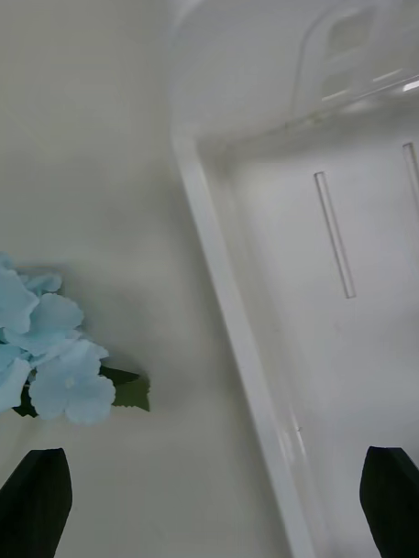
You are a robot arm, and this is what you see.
Need the camera-distance difference: point (203, 478) minus point (284, 201). Tell me briefly.
Answer:
Close to 1.7 inches.
Any idea how far point (336, 423) is from point (319, 486)? Tell me briefly.
Answer:
Straight line: 1.9 inches.
What's the depth of point (275, 513) in this frame? Tell me briefly.
Answer:
About 9.7 inches from the camera.
Distance of point (336, 423) from the lens? Tell me briefly.
Answer:
About 8.8 inches.
Give the depth of point (322, 551) relative to the camera. Tell me briefly.
Answer:
9.1 inches, roughly.
Please report the distance between the lens and point (64, 211). Tell me briefly.
Answer:
Roughly 9.9 inches from the viewpoint.
Let me know the depth of point (319, 486). Tell me briefly.
Answer:
Point (319, 486) sits about 9.1 inches away.
